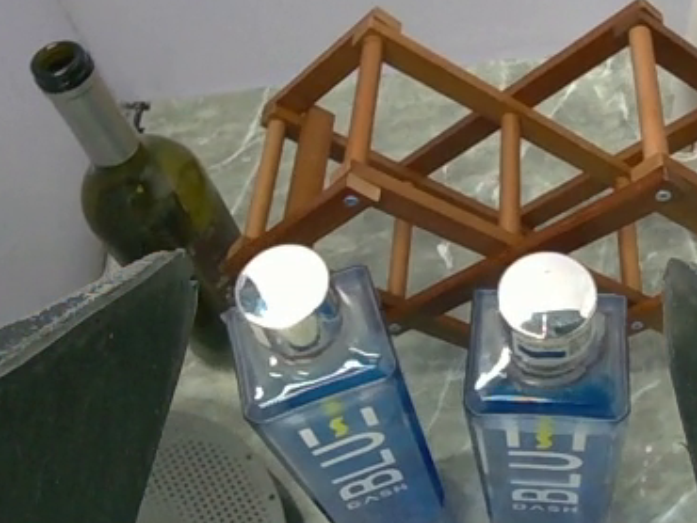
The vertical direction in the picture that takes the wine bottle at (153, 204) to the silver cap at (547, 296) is down.
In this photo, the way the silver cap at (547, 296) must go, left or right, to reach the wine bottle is left.
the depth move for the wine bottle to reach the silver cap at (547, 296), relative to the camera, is closer
